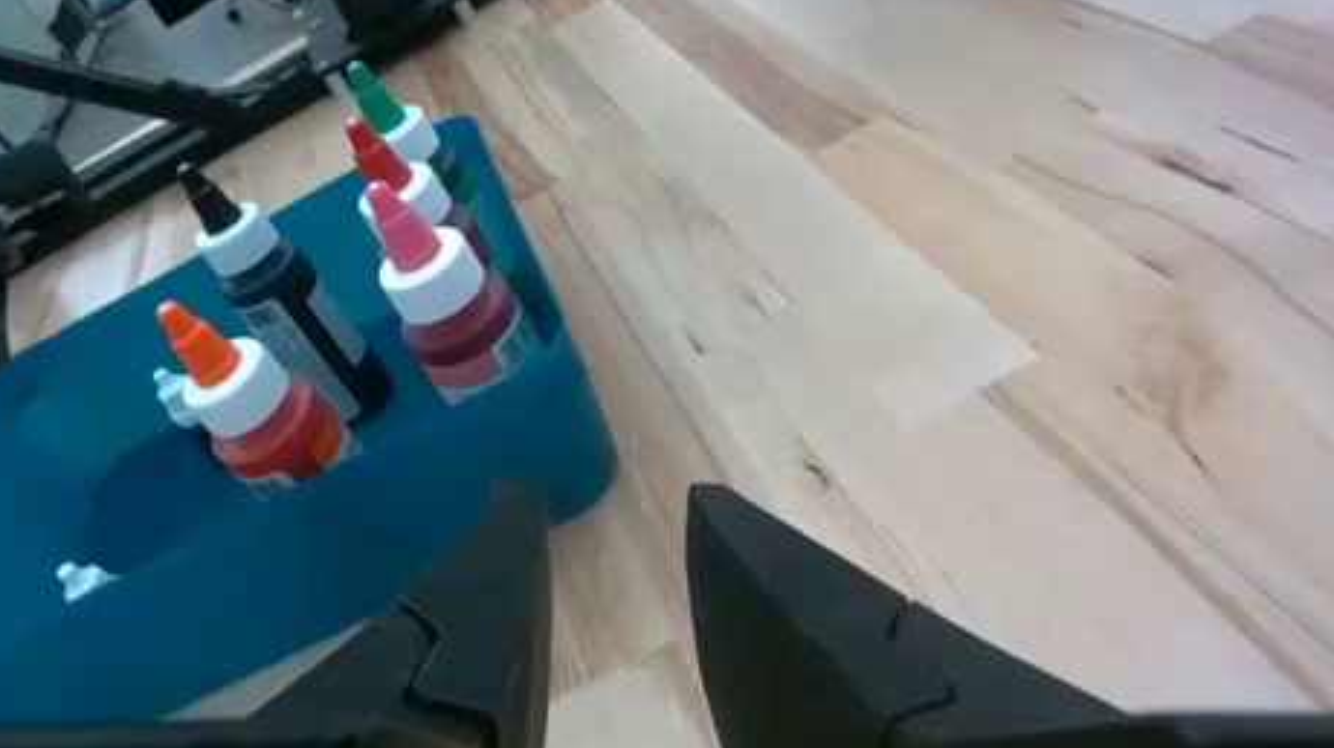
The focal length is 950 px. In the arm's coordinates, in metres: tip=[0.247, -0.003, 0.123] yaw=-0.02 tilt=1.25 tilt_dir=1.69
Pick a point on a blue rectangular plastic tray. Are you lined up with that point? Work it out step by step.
Blue rectangular plastic tray: at (91, 485)
Going straight down, the gripper lands: below the picture
Gap right in the picture ≈ -0.287 m
Gap up in the picture ≈ 0.218 m
Picture right, in the arm's axes = (cos(yaw), sin(yaw)) = (cos(-0.02), sin(-0.02)) = (1.000, -0.020)
Picture up, in the arm's axes = (-sin(yaw), cos(yaw)) = (0.020, 1.000)
Move = gap right · picture right + gap up · picture up = -0.287 · (1.000, -0.020) + 0.218 · (0.020, 1.000) = (-0.283, 0.224) m
Target = tip + move = (0.247, -0.003) + (-0.283, 0.224) = (-0.036, 0.221) m
Length of the move = √((-0.283)² + 0.224²) = 0.361 m
Lined up (within 0.02 m)? 0.361 ≥ 0.02, so no
